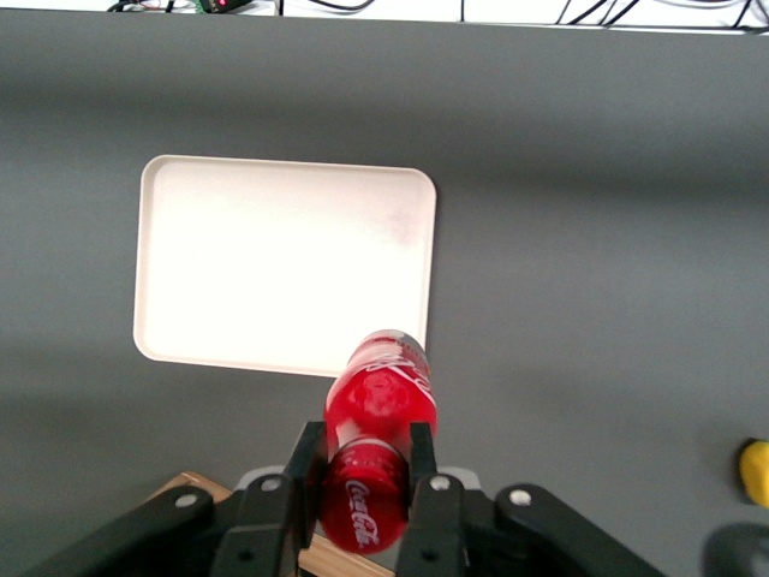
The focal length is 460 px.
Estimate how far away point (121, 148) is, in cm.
59.9
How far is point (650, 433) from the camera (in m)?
0.57
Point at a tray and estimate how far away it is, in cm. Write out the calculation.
Location: (240, 265)
Endpoints: (137, 259), (429, 276)
Size in pixels = √((429 - 137)² + (276 - 259)²) = 292 px
Real size ≈ 38.1 cm
Depth = focal length · real size / size in pixels = 460 · 38.1 / 292 = 60.0 cm
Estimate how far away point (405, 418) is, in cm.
17.7
